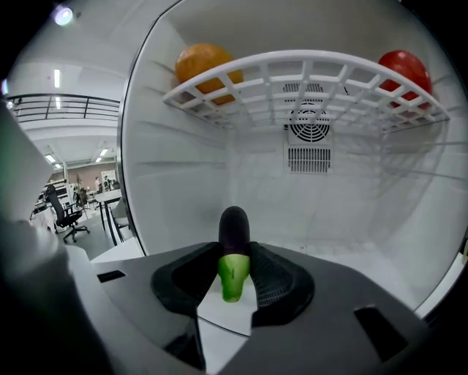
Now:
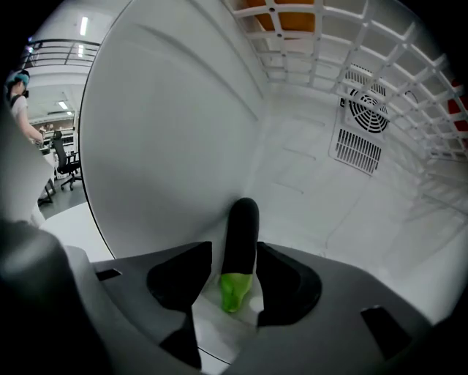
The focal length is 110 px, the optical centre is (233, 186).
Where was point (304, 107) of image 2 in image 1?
[256, 141]
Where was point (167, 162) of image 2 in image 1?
[176, 219]
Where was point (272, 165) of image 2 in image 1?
[245, 192]
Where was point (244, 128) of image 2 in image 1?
[216, 176]
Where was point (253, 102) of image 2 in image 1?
[217, 156]
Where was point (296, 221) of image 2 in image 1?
[277, 227]
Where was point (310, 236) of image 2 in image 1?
[293, 235]
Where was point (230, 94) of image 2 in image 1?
[199, 164]
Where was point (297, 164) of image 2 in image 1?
[262, 186]
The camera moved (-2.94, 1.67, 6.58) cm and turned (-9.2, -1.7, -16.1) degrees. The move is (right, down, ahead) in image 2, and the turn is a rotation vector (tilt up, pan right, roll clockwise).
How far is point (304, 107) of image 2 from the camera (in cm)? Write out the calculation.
In image 1: (256, 141)
Lens distortion: too large to triangulate
Depth ≈ 13.4 cm
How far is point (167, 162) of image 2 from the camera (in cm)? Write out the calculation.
In image 1: (176, 219)
Lens distortion: too large to triangulate
Depth ≈ 6.6 cm
